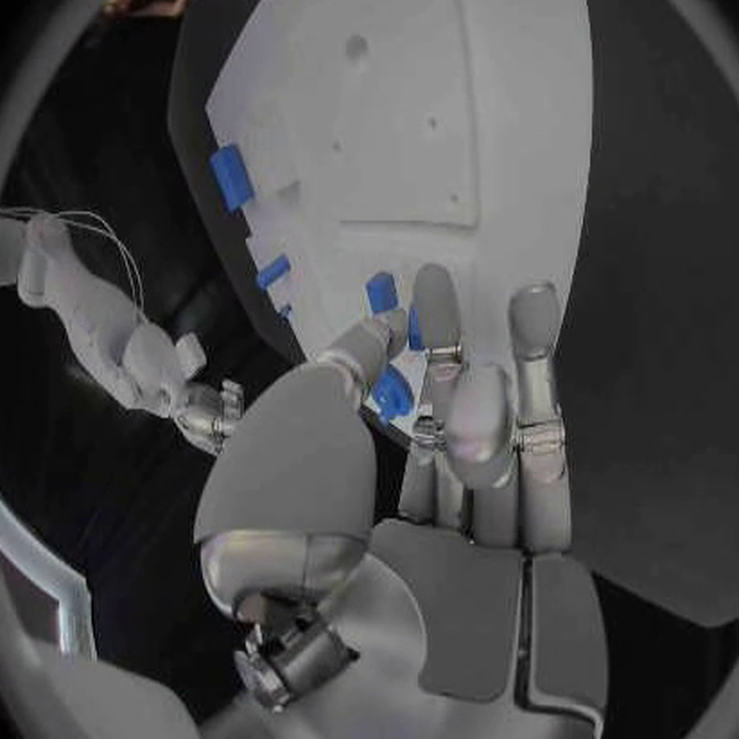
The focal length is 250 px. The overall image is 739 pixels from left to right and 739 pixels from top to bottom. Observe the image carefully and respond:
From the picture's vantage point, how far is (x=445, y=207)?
11.2 centimetres

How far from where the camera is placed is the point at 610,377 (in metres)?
0.09

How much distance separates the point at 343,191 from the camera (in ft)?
0.50

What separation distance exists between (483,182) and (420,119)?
3.9 centimetres

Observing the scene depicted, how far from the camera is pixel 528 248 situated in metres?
0.10

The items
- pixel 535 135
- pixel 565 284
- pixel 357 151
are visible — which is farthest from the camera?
pixel 357 151

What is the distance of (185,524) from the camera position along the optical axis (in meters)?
0.80

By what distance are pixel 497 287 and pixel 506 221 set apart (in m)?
0.03

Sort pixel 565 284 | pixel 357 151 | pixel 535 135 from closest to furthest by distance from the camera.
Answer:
pixel 535 135 → pixel 565 284 → pixel 357 151

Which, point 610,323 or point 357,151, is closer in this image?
point 610,323

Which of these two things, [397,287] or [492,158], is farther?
[397,287]

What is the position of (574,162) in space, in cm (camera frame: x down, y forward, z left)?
(-6.9, 6.3, -8.0)

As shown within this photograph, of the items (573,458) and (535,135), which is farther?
(573,458)

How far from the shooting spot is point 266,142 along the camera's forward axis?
0.582 ft

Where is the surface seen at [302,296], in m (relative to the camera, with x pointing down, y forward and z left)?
(-0.071, 0.289, 0.082)

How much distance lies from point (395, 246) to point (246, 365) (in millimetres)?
1302

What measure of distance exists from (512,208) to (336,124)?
11.2cm

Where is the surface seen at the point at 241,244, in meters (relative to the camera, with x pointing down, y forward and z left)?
(-0.180, 0.392, 0.233)

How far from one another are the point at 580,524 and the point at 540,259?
0.22 metres

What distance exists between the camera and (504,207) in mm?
96

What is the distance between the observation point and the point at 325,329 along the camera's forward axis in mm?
298

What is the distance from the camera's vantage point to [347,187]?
0.15 metres

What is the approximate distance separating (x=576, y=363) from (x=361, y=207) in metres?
0.16
